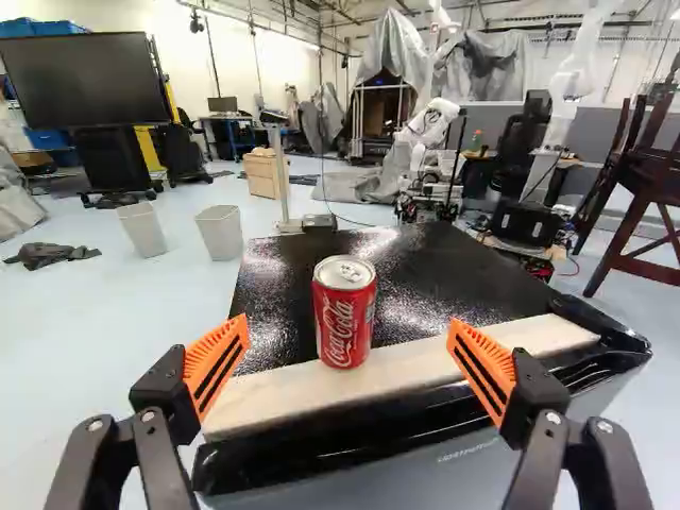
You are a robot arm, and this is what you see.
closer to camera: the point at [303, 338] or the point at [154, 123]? the point at [303, 338]
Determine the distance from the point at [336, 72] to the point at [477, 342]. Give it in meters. 9.18 m
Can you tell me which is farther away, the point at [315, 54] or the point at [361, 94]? the point at [315, 54]
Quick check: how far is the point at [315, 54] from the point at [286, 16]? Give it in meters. 1.21 m
